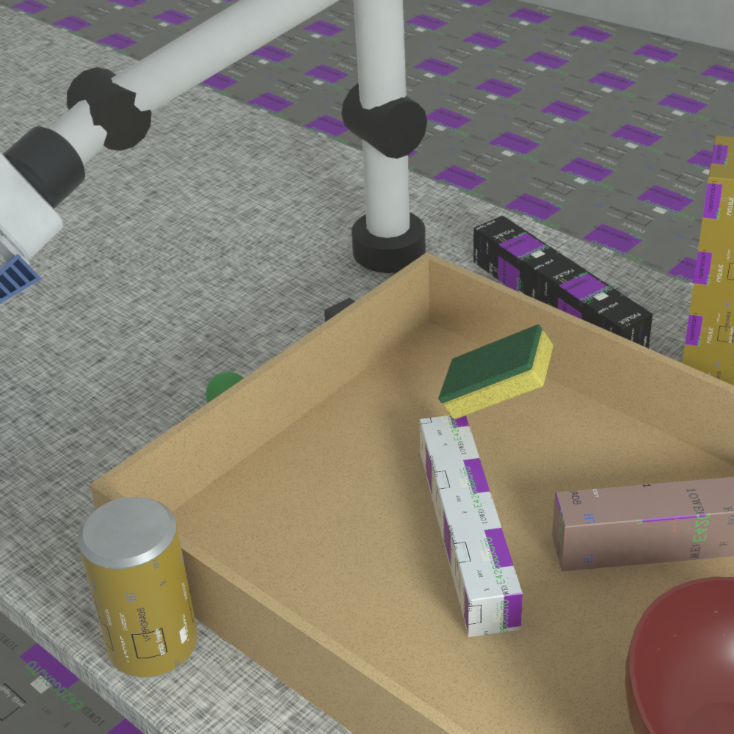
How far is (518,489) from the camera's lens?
1.033 m

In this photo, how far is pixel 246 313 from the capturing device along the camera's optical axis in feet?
4.089

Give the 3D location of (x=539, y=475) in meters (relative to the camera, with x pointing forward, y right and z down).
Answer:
(1.044, 0.142, 0.089)

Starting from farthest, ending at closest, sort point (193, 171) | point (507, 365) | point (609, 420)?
point (193, 171), point (609, 420), point (507, 365)

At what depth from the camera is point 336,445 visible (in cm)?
108.4

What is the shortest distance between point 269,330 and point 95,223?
0.955 ft

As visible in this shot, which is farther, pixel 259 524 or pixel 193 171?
pixel 193 171

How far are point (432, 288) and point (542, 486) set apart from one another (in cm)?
24.5

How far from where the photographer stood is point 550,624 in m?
0.922

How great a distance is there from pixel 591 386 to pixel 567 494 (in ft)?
0.586

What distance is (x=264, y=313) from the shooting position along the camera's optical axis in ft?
4.081

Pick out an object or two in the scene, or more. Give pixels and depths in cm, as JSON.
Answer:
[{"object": "can", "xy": [139, 586], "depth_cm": 84.1}]

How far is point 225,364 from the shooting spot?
1.184 metres

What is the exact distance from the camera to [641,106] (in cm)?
312.4

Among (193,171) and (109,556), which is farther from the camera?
(193,171)

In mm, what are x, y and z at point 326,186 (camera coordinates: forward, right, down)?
(1430, -46, -203)

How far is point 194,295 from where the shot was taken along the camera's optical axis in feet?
4.180

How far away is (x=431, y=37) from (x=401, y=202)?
236.5cm
